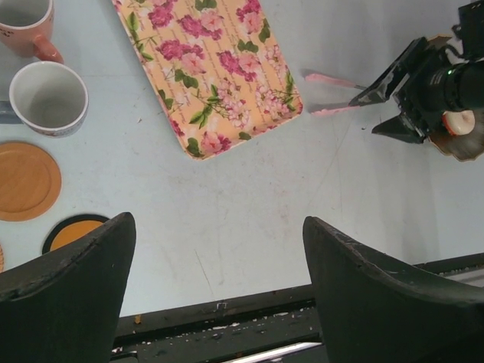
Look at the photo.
> The small pink-orange mug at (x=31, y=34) left or right of gripper?
A: right
B: left
B
> The floral tray at (x=204, y=42) is where the small pink-orange mug has to end up. Which way does it move, left or right?
A: left
B: right
B
> does moving the small pink-orange mug to the floral tray at (x=204, y=42) mean bringing it closer to the camera or farther from the camera?
A: farther
B: closer
A
